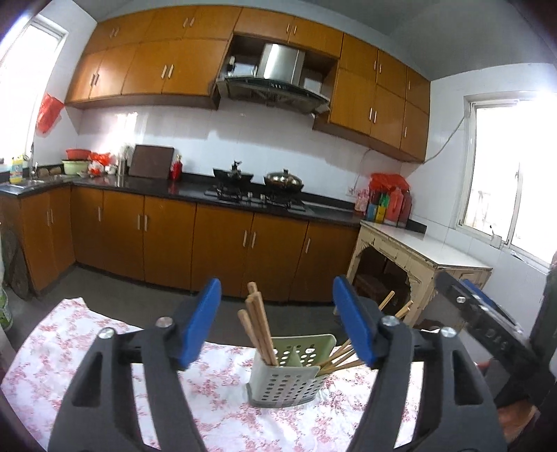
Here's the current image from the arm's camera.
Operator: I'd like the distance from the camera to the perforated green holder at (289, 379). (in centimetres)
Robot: 25.5
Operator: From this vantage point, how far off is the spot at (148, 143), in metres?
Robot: 1.608
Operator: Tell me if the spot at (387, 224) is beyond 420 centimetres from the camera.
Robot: no
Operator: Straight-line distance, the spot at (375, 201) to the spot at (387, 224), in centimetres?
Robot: 27.5
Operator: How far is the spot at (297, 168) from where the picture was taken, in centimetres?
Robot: 190.6
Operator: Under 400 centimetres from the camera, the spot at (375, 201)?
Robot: yes
